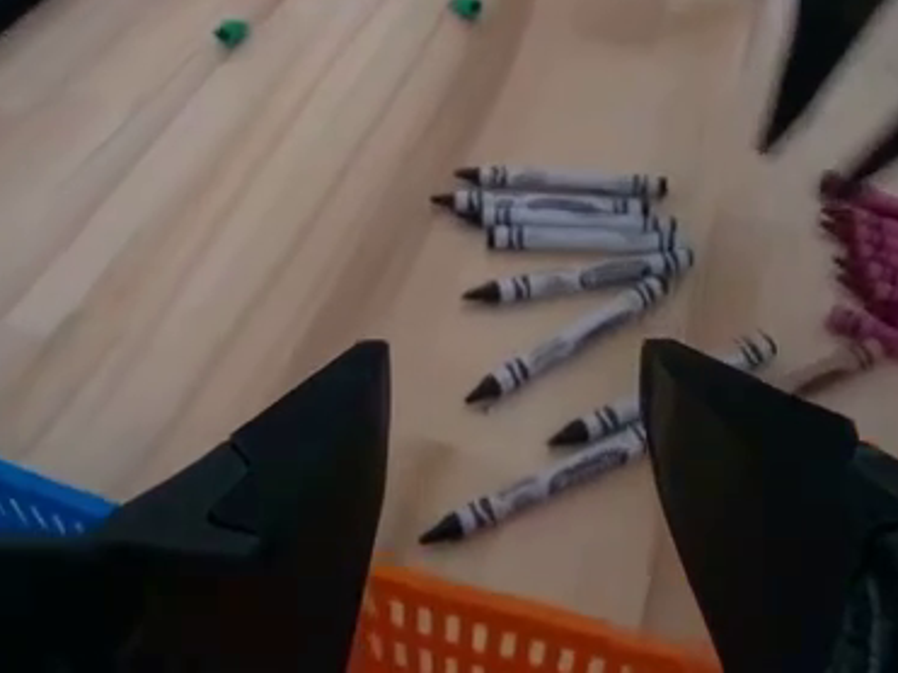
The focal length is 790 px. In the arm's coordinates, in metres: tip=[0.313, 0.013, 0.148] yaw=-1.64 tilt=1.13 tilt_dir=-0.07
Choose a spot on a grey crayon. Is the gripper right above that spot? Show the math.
Grey crayon: pixel (545, 357)
Going straight down, the gripper lands at: (497, 627)
Gap right in the image ≈ 0.023 m
Gap up in the image ≈ 0.109 m
Image right, in the arm's axes = (cos(yaw), sin(yaw)) = (cos(-1.64), sin(-1.64)) = (-0.069, -0.998)
Image up, in the arm's axes = (-sin(yaw), cos(yaw)) = (0.998, -0.069)
Move = gap right × image right + gap up × image up = 0.023 × (-0.069, -0.998) + 0.109 × (0.998, -0.069) = (0.107, -0.030) m
Target = tip + move = (0.313, 0.013) + (0.107, -0.030) = (0.420, -0.017) m
Distance to move = √(0.107² + (-0.030)²) = 0.111 m
Lined up (within 0.02 m)? 0.111 ≥ 0.02, so no
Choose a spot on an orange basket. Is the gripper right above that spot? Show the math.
Orange basket: pixel (439, 625)
Going straight down, the gripper lands at: (497, 627)
Gap right in the image ≈ -0.013 m
Gap up in the image ≈ 0.005 m
Image right, in the arm's axes = (cos(yaw), sin(yaw)) = (cos(-1.64), sin(-1.64)) = (-0.069, -0.998)
Image up, in the arm's axes = (-sin(yaw), cos(yaw)) = (0.998, -0.069)
Move = gap right × image right + gap up × image up = -0.013 × (-0.069, -0.998) + 0.005 × (0.998, -0.069) = (0.006, 0.013) m
Target = tip + move = (0.313, 0.013) + (0.006, 0.013) = (0.319, 0.026) m
Distance to move = √(0.006² + 0.013²) = 0.014 m
Lined up (within 0.02 m)? 0.014 < 0.02, so yes
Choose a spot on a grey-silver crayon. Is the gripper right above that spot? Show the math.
Grey-silver crayon: pixel (536, 238)
Going straight down, the gripper lands at: (497, 627)
Gap right in the image ≈ 0.023 m
Gap up in the image ≈ 0.166 m
Image right, in the arm's axes = (cos(yaw), sin(yaw)) = (cos(-1.64), sin(-1.64)) = (-0.069, -0.998)
Image up, in the arm's axes = (-sin(yaw), cos(yaw)) = (0.998, -0.069)
Move = gap right × image right + gap up × image up = 0.023 × (-0.069, -0.998) + 0.166 × (0.998, -0.069) = (0.164, -0.034) m
Target = tip + move = (0.313, 0.013) + (0.164, -0.034) = (0.477, -0.021) m
Distance to move = √(0.164² + (-0.034)²) = 0.167 m
Lined up (within 0.02 m)? 0.167 ≥ 0.02, so no
